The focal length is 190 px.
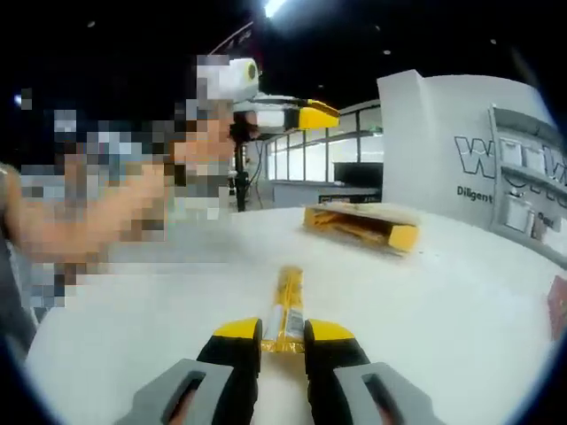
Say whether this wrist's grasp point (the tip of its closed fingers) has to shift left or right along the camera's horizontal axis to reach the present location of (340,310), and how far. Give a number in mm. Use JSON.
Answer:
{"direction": "right", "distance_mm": 41}

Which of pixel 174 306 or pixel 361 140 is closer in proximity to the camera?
pixel 174 306

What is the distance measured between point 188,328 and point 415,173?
9.406ft

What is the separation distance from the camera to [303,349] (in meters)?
0.090

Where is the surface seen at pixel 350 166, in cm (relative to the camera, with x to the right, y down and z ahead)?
(121.0, -119.2, 309.5)

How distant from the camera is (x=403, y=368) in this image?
0.082 m

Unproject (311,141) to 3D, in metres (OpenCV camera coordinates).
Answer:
(0.677, -2.240, 4.158)

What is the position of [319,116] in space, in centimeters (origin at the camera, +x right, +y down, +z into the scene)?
(4.5, -14.7, 20.1)

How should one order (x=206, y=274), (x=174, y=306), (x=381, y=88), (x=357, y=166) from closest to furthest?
(x=174, y=306), (x=206, y=274), (x=381, y=88), (x=357, y=166)

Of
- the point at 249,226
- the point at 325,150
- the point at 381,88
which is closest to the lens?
the point at 249,226

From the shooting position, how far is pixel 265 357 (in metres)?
0.108

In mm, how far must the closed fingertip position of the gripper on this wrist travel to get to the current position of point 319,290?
65

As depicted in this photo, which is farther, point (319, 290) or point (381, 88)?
point (381, 88)

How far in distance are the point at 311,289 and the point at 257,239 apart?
0.581ft

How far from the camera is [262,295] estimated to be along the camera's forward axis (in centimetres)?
18.2

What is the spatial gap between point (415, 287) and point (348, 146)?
389.9 centimetres

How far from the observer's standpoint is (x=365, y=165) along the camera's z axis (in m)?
2.826

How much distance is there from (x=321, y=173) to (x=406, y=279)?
4.273m

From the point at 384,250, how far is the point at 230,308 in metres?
0.257

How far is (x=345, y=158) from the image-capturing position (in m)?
3.522

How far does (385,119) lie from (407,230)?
9.500 ft

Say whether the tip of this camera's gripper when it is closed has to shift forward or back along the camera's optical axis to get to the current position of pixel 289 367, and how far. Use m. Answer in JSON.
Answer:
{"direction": "back", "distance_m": 0.028}

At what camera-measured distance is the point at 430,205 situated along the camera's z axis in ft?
6.479

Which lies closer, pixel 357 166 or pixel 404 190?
pixel 404 190

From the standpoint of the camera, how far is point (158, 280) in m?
0.195

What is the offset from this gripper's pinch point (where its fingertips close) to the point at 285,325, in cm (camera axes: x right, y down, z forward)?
(-1.0, 0.4, -2.0)

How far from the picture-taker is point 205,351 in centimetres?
6.6
